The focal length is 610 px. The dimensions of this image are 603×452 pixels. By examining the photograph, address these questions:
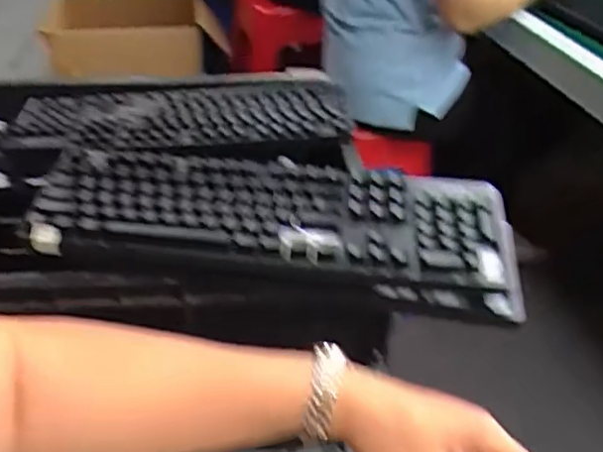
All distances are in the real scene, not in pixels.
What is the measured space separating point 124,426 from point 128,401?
0.016m

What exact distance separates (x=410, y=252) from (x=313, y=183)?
4.73 inches

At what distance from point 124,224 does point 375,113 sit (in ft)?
2.427

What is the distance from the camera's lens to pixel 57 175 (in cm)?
61.2

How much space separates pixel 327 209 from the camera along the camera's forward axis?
0.578 metres

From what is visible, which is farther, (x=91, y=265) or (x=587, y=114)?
(x=587, y=114)

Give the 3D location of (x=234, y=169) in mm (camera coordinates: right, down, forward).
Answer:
(-69, -59, 626)

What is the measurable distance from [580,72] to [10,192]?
4.089 feet

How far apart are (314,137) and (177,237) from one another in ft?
0.853

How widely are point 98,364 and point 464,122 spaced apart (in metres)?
1.088

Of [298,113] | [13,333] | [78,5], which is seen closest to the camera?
[13,333]

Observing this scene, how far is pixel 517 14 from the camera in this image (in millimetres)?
1100

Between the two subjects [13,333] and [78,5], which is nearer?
[13,333]

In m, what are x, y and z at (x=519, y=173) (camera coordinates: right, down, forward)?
(0.583, -0.139, 1.649)

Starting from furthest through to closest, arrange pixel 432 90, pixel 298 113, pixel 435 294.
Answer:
1. pixel 432 90
2. pixel 298 113
3. pixel 435 294

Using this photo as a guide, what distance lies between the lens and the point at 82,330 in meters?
0.371

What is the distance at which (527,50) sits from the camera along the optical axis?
48.13 inches

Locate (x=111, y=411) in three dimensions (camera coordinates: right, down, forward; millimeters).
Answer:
(-117, 114, 372)

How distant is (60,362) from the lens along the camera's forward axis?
14.16 inches

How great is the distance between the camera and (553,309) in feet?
7.152

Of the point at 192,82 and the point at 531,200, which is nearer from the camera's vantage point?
the point at 192,82

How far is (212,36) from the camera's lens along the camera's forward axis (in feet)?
8.396

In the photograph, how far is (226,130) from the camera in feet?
2.571
